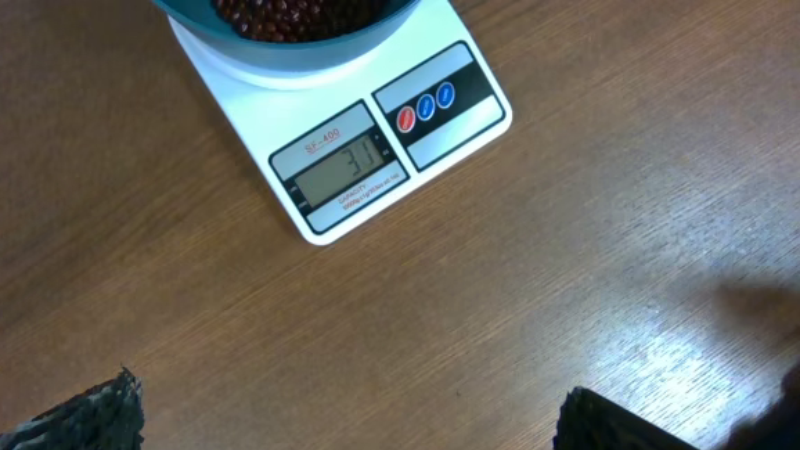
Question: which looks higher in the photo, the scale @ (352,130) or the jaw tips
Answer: the scale @ (352,130)

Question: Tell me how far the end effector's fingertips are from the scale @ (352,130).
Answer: 20.4cm

